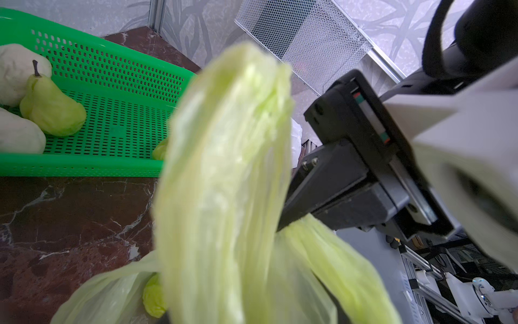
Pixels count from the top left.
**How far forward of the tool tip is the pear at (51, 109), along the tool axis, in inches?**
8.8 inches

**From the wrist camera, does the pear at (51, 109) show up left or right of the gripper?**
left

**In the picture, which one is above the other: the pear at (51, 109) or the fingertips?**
the pear at (51, 109)

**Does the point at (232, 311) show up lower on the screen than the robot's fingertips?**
yes

